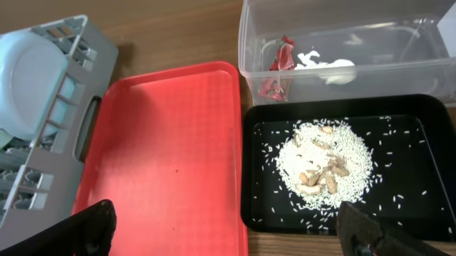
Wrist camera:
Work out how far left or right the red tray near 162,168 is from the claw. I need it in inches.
4.4 left
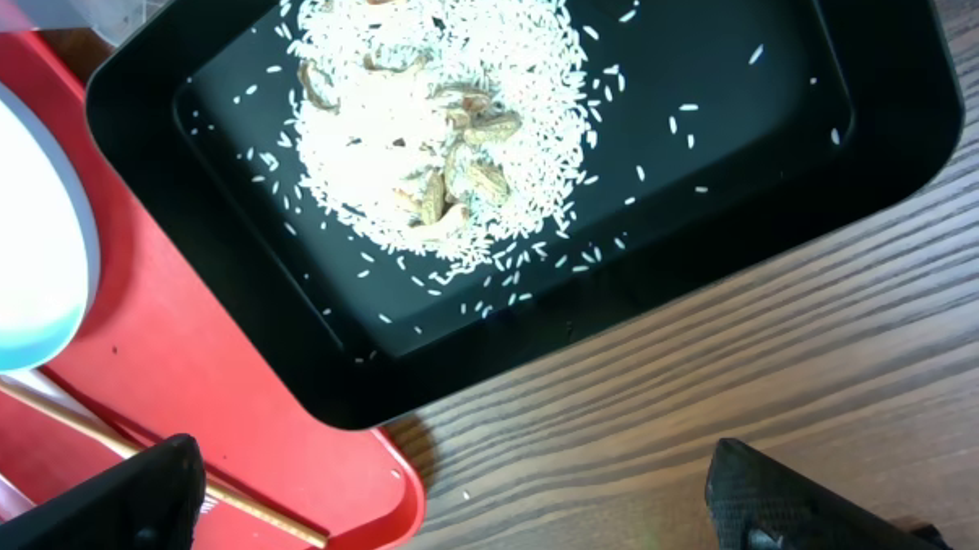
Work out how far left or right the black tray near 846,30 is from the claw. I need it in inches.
5.4 right
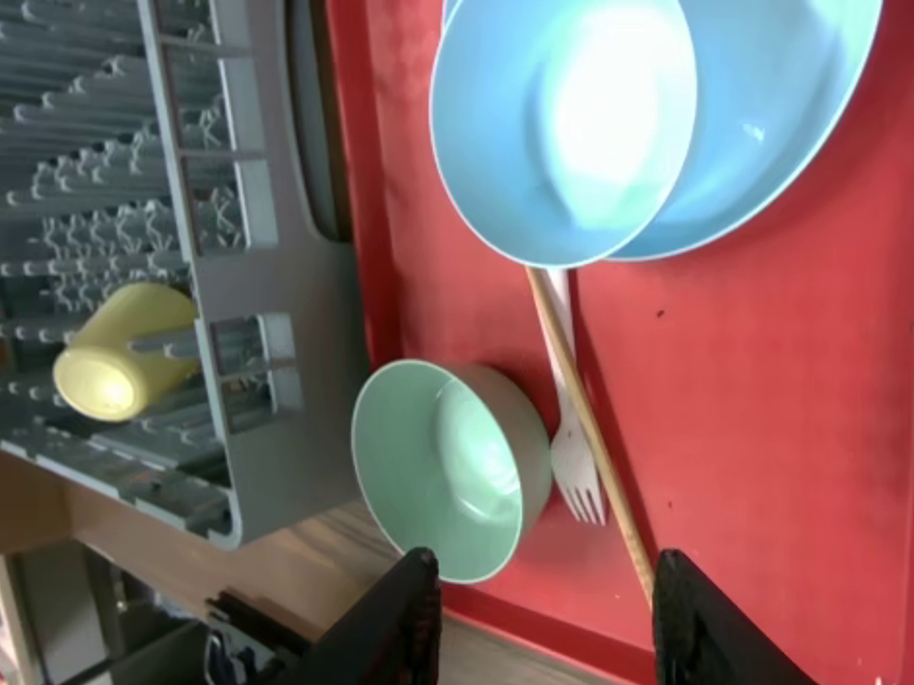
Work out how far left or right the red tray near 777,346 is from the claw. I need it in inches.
3.7 right
